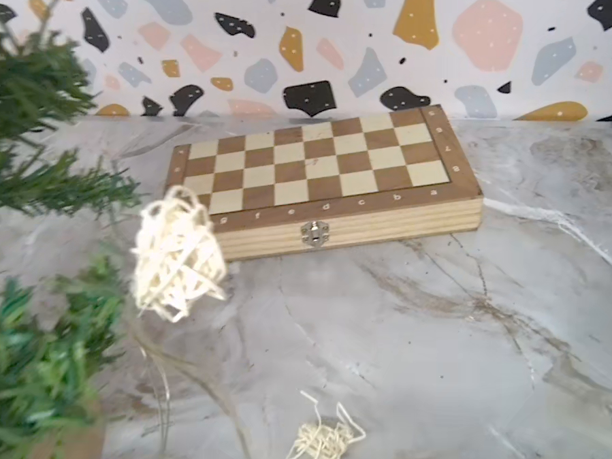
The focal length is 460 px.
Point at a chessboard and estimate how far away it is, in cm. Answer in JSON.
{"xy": [372, 178], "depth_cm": 34.6}
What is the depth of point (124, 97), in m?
0.565
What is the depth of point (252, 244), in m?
0.343
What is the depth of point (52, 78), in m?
0.192
